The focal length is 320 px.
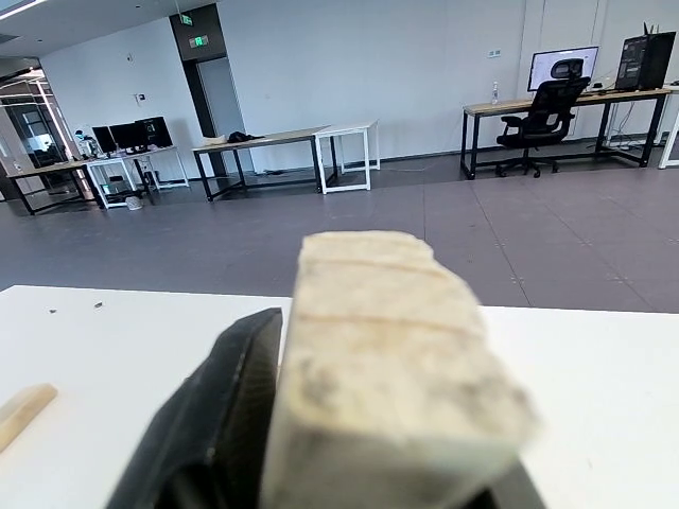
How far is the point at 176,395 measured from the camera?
0.06m

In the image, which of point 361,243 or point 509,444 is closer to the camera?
point 509,444

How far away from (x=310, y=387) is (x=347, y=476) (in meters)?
0.02

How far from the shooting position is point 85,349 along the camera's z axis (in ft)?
1.30

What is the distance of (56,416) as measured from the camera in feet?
1.02

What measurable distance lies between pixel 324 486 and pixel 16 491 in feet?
1.16

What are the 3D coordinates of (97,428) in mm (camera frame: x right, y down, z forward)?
(-218, 139, 292)

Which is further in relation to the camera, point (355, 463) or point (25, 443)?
point (25, 443)

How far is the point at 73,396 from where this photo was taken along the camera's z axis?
33.1 cm

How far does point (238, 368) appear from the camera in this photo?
63mm

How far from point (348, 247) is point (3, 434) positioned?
407 mm

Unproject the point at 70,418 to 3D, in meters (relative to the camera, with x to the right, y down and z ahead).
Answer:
(-0.255, 0.136, 0.306)

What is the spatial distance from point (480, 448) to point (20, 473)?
387mm

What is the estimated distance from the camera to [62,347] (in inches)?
16.09

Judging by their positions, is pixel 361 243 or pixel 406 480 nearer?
pixel 406 480

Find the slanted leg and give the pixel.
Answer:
(387, 362)

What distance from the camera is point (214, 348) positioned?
0.07 m

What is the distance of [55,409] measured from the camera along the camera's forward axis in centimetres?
31.9
